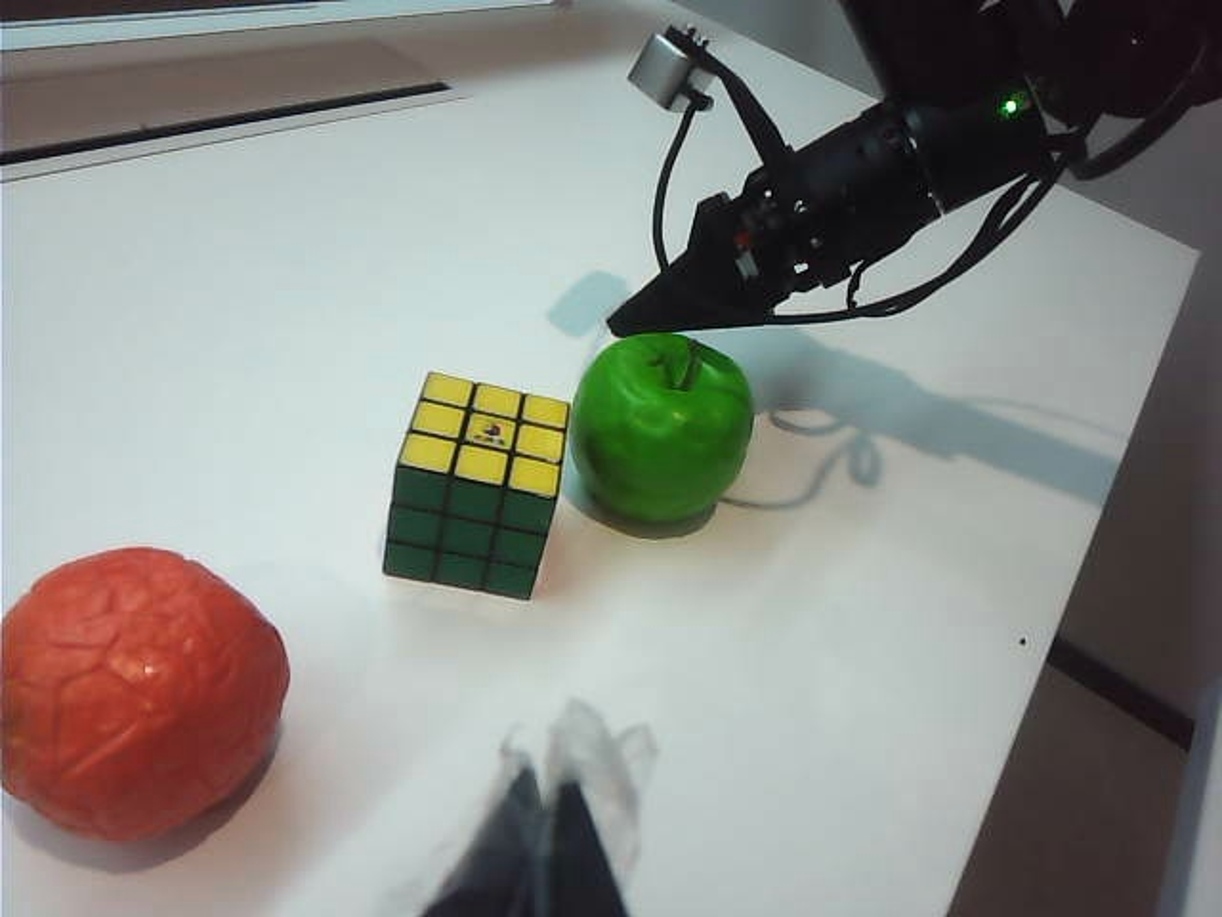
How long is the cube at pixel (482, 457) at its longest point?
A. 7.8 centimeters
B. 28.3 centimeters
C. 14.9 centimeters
A.

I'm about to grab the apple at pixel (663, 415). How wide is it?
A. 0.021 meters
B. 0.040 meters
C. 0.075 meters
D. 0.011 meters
C.

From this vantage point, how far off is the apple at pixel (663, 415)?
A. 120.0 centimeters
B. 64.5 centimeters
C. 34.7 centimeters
C.

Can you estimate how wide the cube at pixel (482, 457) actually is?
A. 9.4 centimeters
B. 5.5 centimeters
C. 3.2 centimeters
B.

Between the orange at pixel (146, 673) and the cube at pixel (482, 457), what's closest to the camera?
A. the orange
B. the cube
A.

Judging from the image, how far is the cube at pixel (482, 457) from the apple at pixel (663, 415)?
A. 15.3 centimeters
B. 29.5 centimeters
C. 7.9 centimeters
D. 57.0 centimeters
C.

